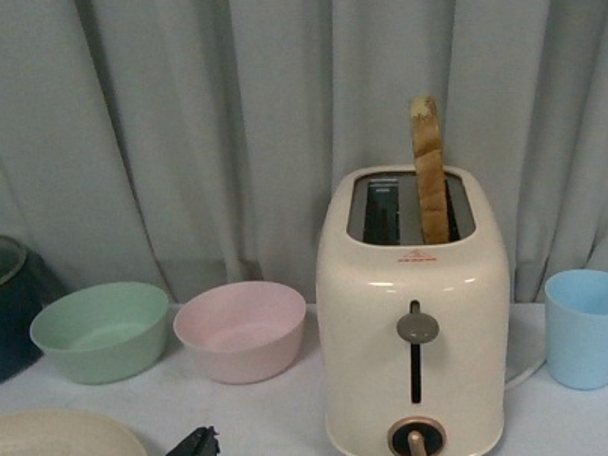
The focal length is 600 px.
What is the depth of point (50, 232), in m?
0.571
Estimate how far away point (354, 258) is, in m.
0.376
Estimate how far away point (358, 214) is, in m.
0.445
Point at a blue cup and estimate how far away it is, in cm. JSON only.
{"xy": [601, 318], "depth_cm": 45.5}
